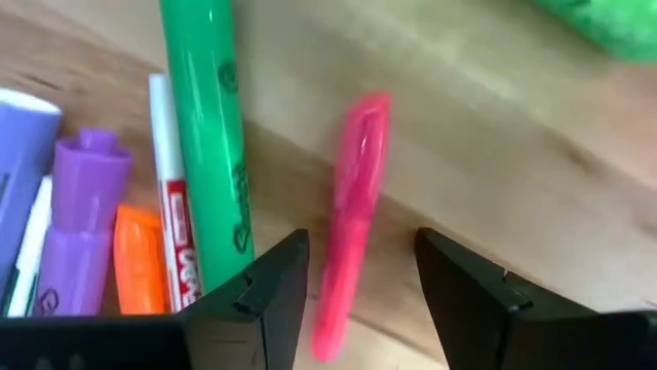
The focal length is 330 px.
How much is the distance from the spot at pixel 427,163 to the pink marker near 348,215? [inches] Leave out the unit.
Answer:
1.2
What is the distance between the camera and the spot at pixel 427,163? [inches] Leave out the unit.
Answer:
4.0
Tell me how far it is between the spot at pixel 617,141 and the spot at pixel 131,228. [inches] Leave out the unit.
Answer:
5.9
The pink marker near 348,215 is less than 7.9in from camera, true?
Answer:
Yes.
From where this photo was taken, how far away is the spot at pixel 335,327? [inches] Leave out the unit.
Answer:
4.1
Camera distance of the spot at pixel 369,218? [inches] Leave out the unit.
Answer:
3.9
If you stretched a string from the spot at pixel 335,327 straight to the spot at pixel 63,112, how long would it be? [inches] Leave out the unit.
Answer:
4.1
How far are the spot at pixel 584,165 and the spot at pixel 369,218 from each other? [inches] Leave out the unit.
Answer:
2.7
